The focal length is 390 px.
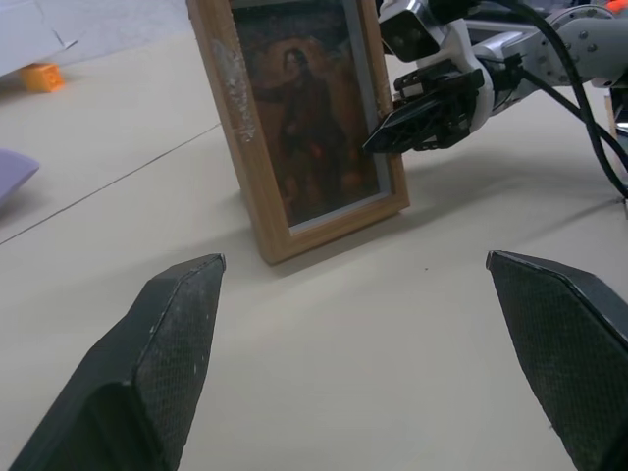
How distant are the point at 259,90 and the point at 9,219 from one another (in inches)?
9.11

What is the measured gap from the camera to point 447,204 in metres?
0.313

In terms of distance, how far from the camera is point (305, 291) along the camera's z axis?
0.796ft

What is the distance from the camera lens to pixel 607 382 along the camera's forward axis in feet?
0.200

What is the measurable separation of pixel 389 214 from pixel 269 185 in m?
0.095

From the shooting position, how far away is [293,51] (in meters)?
0.230

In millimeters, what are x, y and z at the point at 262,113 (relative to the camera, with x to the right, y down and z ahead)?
(-31, -74, 231)

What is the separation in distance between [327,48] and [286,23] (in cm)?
2.9

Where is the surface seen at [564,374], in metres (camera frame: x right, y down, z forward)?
(0.046, 0.026, 0.071)

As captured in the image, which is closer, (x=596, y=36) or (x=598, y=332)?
(x=598, y=332)

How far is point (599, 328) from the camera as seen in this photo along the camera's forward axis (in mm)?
63

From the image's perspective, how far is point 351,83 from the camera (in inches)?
9.81

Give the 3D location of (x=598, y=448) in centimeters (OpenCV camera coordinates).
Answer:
(4.7, 3.5, 6.3)

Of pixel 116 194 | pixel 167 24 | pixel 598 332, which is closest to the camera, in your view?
pixel 598 332

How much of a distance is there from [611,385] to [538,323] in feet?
0.064

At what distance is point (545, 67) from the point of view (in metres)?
0.286

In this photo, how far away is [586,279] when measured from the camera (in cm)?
7.2

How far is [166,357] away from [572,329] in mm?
71

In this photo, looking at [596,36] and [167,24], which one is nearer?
[596,36]

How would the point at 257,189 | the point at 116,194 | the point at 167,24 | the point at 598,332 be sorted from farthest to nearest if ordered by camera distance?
1. the point at 167,24
2. the point at 116,194
3. the point at 257,189
4. the point at 598,332

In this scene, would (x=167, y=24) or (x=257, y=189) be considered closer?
(x=257, y=189)

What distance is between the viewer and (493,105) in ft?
0.915

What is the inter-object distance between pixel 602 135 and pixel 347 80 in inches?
8.08
